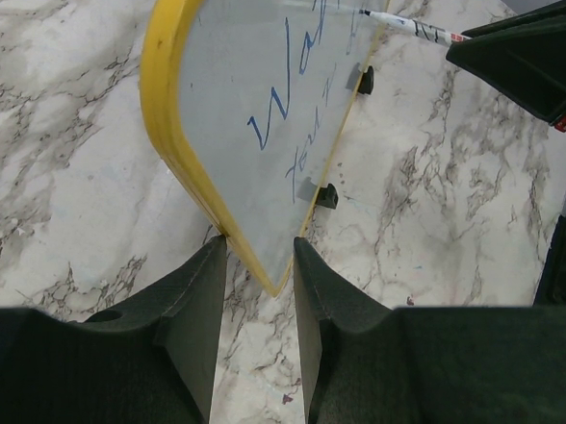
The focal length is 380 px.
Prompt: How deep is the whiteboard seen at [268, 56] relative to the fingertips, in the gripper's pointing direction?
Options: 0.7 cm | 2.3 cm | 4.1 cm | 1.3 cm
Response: 4.1 cm

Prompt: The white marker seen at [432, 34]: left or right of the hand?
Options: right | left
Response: right

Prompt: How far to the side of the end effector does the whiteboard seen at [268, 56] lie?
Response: right 0.4 cm

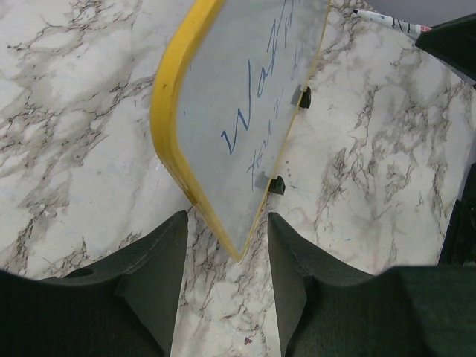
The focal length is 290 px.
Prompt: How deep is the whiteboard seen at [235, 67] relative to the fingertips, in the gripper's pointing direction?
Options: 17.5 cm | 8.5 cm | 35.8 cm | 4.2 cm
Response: 4.2 cm

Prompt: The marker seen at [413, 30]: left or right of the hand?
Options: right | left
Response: right

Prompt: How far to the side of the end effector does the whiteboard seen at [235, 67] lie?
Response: right 0.5 cm

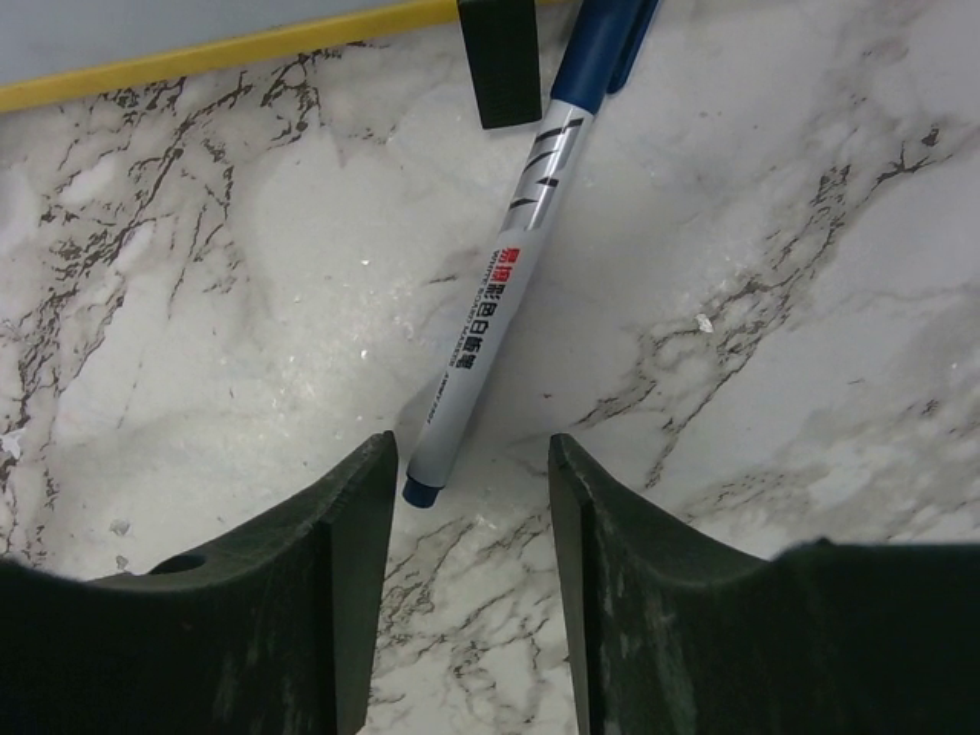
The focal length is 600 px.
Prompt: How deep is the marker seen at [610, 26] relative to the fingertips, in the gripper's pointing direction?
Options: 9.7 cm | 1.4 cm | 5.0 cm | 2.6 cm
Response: 5.0 cm

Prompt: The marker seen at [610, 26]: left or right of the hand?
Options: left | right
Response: right

